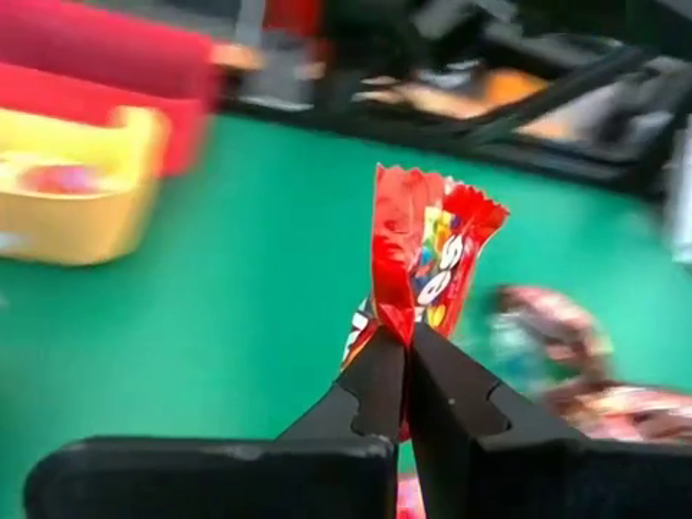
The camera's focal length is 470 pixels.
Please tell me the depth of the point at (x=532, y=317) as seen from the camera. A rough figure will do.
About 12 in
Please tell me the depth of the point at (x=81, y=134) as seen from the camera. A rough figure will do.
About 12 in
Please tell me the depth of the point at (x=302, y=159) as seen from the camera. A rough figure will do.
About 16 in
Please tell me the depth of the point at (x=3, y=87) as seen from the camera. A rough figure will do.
About 11 in
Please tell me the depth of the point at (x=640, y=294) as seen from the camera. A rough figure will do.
About 16 in
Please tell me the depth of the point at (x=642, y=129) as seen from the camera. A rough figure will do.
About 21 in
